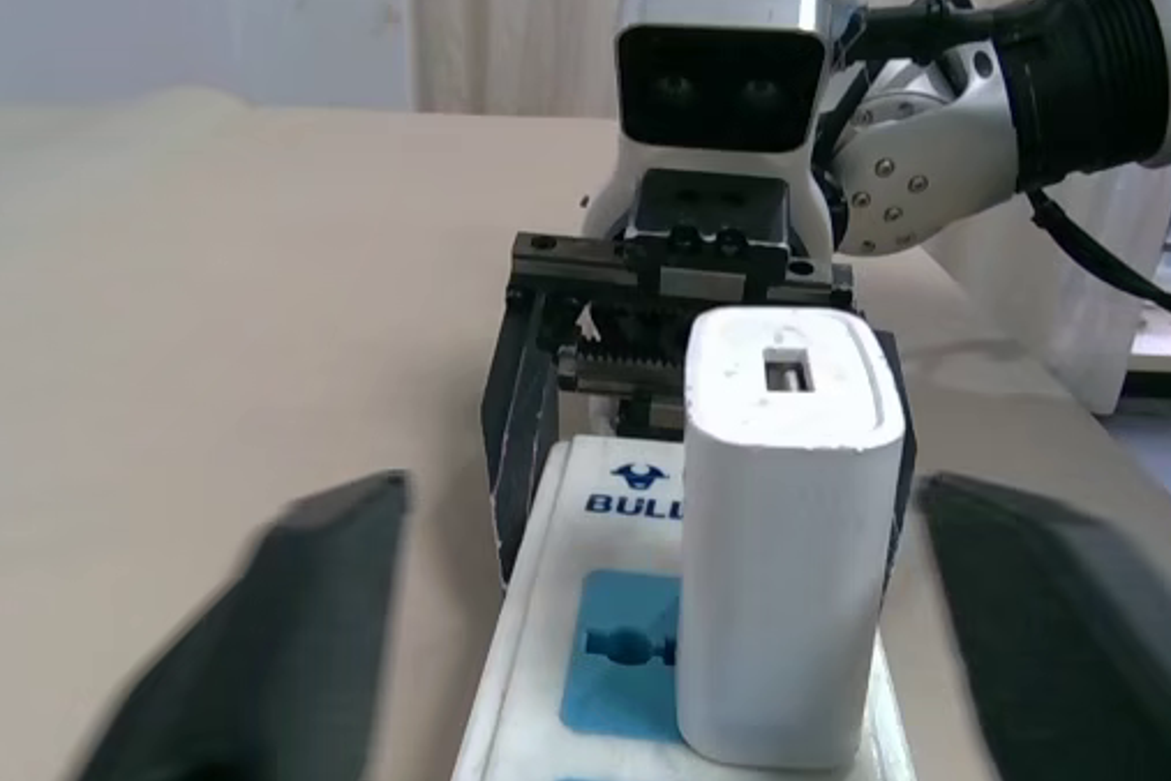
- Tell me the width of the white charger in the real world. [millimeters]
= 24
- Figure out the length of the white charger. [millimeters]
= 60
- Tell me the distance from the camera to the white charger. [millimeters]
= 101
